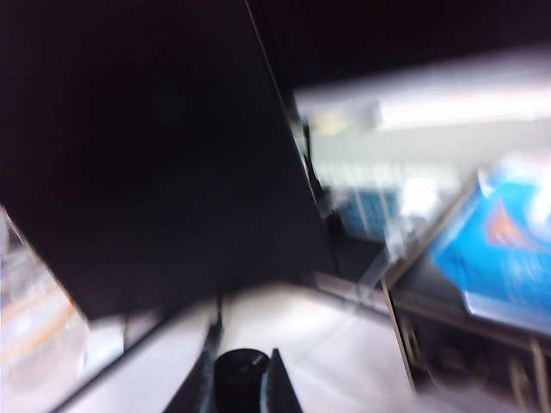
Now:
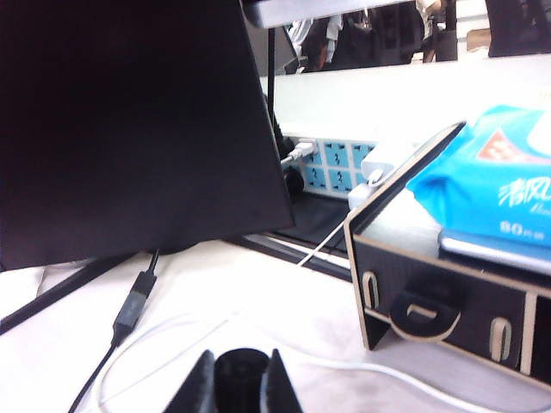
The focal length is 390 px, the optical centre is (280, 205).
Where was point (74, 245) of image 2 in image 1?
[153, 305]
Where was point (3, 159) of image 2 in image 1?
[95, 241]
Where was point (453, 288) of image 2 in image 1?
[479, 346]
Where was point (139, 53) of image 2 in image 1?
[203, 155]
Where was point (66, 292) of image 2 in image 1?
[148, 345]
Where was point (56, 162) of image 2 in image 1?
[138, 240]
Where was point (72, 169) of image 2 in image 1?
[152, 245]
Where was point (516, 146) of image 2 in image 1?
[517, 229]
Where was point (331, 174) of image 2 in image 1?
[368, 221]
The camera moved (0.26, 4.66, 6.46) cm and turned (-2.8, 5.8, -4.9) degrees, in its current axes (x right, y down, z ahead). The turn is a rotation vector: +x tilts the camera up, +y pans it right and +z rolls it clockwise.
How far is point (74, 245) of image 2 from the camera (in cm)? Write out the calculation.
Same point in image 1: (153, 305)
Lens distortion: small
Corrected for the turn = (153, 305) rotated by (2.8, -5.8, 4.9) degrees = (102, 275)
Parallax in y = 275 − 245 = 30 px
Pixels from centre = 275 − 205 = 70 px
Depth = (focal length × move down − pixels from centre × move ahead) / parallax = (390 × 4.66 − 70 × 6.46) / 30 = (1817.4 − 452.2) / 30 = 1365.2 / 30 = 45.5 cm
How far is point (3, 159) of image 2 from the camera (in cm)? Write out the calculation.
Same point in image 1: (95, 241)
Lens distortion: small
Corrected for the turn = (95, 241) rotated by (2.8, -5.8, 4.9) degrees = (43, 205)
Parallax in y = 205 − 159 = 46 px
Pixels from centre = 205 − 205 = 0 px
Depth = (focal length × move down − pixels from centre × move ahead) / parallax = (390 × 4.66 − 0 × 6.46) / 46 = (1817.4 − 0) / 46 = 1817.4 / 46 = 39.5 cm
